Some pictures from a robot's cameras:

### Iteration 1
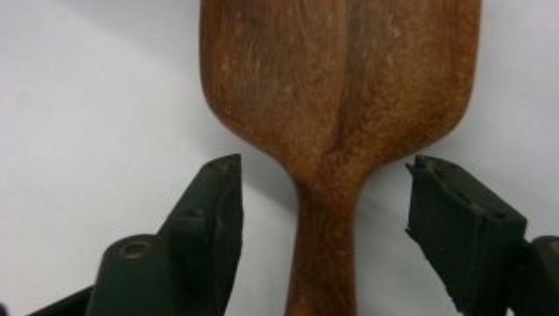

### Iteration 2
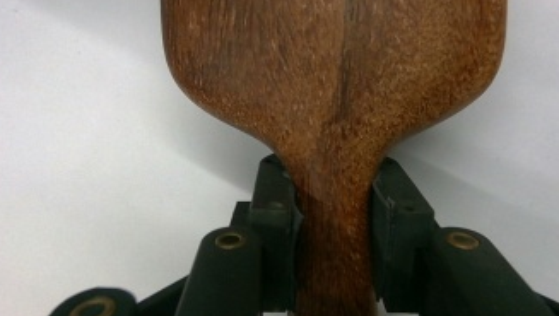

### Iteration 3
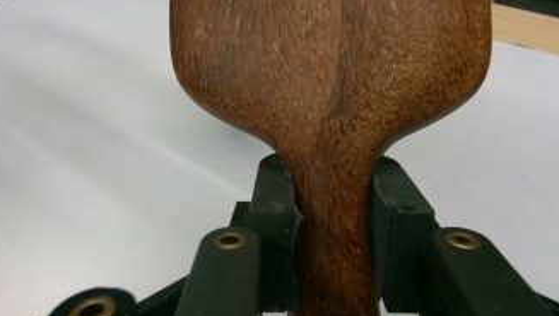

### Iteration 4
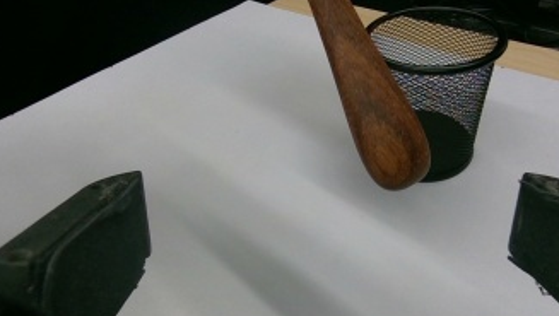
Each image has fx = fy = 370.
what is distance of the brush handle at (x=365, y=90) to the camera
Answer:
In this image, the depth of the brush handle at (x=365, y=90) is roughly 14.9 cm.
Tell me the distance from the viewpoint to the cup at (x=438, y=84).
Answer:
Measured from the camera, the cup at (x=438, y=84) is 21.6 cm away.
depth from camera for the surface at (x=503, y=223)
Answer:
The z-distance from the camera to the surface at (x=503, y=223) is 23.8 cm.
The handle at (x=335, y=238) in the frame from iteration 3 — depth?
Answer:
The handle at (x=335, y=238) in the frame from iteration 3 appears at a camera distance of 7.4 cm.
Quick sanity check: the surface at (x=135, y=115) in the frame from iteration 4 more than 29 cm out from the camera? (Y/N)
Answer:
Y
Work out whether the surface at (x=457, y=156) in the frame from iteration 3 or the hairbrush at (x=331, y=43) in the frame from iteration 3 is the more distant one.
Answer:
Between the surface at (x=457, y=156) in the frame from iteration 3 and the hairbrush at (x=331, y=43) in the frame from iteration 3, the more distant from the lens is the surface at (x=457, y=156) in the frame from iteration 3.
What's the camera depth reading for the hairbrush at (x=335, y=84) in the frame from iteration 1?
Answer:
The hairbrush at (x=335, y=84) in the frame from iteration 1 appears at a camera distance of 8.3 cm.
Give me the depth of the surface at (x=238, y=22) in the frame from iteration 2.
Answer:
Measured from the camera, the surface at (x=238, y=22) in the frame from iteration 2 is 6.8 cm away.
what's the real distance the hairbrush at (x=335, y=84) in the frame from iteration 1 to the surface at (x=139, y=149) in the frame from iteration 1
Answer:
The 3D distance between the hairbrush at (x=335, y=84) in the frame from iteration 1 and the surface at (x=139, y=149) in the frame from iteration 1 comes to 9.0 cm.
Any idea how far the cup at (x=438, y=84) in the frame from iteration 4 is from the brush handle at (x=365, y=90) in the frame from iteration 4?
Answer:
The vector from the cup at (x=438, y=84) in the frame from iteration 4 to the brush handle at (x=365, y=90) in the frame from iteration 4 has a length of 9.2 cm.
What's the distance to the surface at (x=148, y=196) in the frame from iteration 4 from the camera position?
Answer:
In camera coordinates, the surface at (x=148, y=196) in the frame from iteration 4 has a depth of 31.1 cm.
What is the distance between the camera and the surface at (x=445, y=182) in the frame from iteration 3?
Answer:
The camera is separated from the surface at (x=445, y=182) in the frame from iteration 3 by 23.5 cm.
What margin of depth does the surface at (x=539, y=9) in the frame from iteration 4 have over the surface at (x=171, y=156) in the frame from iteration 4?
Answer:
The camera's distance to the surface at (x=539, y=9) in the frame from iteration 4 is greater than its distance to the surface at (x=171, y=156) in the frame from iteration 4 by 129.5 cm.
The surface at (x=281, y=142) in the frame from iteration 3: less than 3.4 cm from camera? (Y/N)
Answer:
N
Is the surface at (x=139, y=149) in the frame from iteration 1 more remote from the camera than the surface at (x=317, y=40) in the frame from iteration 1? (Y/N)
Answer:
Y
